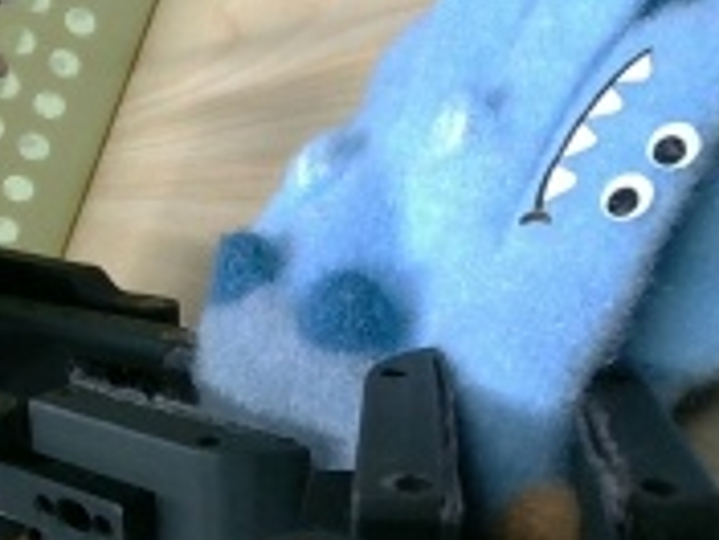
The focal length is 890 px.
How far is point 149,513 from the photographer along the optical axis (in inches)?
4.49

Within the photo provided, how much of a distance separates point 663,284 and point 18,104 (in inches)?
10.49

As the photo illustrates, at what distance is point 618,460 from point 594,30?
54 mm

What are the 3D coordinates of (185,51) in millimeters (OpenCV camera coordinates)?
(-54, -68, 292)

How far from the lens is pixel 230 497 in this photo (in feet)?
0.357

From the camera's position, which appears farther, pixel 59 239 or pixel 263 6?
pixel 59 239

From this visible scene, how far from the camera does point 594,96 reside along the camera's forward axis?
9.4 cm

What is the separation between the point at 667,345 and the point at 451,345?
22 mm

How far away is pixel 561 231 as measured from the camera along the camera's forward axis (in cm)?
8.9

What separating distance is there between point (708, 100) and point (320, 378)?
55 millimetres

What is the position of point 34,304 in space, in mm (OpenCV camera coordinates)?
(-63, 7, 177)

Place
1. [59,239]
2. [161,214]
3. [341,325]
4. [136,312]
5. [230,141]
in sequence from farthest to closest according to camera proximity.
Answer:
[59,239], [161,214], [230,141], [136,312], [341,325]

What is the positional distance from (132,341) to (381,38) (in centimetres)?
8.4

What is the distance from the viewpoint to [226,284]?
0.139m

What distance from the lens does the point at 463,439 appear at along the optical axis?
8.9 cm

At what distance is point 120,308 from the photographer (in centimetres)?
17.9

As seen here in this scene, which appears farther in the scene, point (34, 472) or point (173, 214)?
point (173, 214)

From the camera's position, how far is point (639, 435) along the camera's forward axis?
2.94 inches

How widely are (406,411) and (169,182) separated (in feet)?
0.647

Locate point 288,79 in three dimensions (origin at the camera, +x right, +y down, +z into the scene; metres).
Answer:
(-0.017, -0.046, 0.226)

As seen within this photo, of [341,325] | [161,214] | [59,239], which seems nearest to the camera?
[341,325]

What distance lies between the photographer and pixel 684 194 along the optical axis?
0.273 feet

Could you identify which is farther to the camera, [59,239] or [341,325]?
[59,239]
